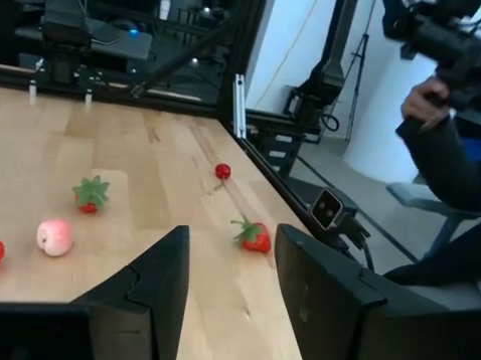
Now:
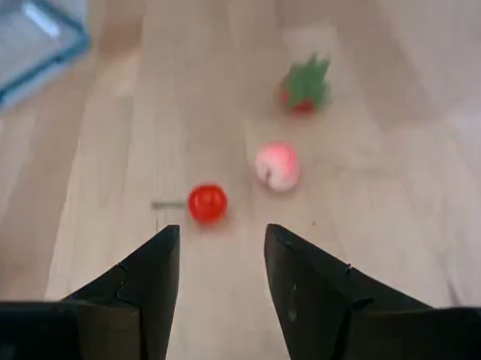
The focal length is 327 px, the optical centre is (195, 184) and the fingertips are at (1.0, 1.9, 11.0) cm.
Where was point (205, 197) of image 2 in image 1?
out of view
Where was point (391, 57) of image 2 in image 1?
[156, 196]
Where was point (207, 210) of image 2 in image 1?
out of view
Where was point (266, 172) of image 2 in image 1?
[43, 238]
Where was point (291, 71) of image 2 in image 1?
[81, 184]
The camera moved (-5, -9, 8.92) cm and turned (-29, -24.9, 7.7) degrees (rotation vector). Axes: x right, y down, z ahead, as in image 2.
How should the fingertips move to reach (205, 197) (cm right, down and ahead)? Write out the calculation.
Match in image 1: out of view, so can't triangulate
Depth ≈ 20.5 cm
Right of the camera = (x − centre x) × depth ÷ focal length = (205 − 195) × 20.5 ÷ 327 = 0.6 cm
Down from the camera = (y − centre y) × depth ÷ focal length = (197 − 184) × 20.5 ÷ 327 = 0.8 cm
Offset = (right, down, depth) − fingertips = (0.6, 0.8, 20.5) − (1.0, 1.9, 11.0) = (-0.4, -1.1, 9.5) cm
Between the fingers? no
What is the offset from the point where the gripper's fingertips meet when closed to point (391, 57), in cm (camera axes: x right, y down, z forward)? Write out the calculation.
Match in image 1: (156, 196)
Lens distortion: small
Corrected for the turn = (156, 196) rotated by (29, 24.9, -7.7) degrees = (298, 7)
Parallax in x = 298 − 391 = -93 px
Pixels from centre = 298 − 195 = 103 px
Depth = (focal length × move right − pixels from centre × move ahead) ÷ parallax = (327 × (-5) − 103 × 8.92) ÷ (-93) = (-1635 − 918.76) ÷ (-93) = -2553.76 ÷ (-93) = 27.5 cm
Right of the camera ≈ 16.8 cm
Down from the camera ≈ -10.8 cm
Offset = (right, down, depth) − fingertips = (16.8, -10.8, 27.5) − (1.0, 1.9, 11.0) = (15.8, -12.7, 16.5) cm
Between the fingers? no
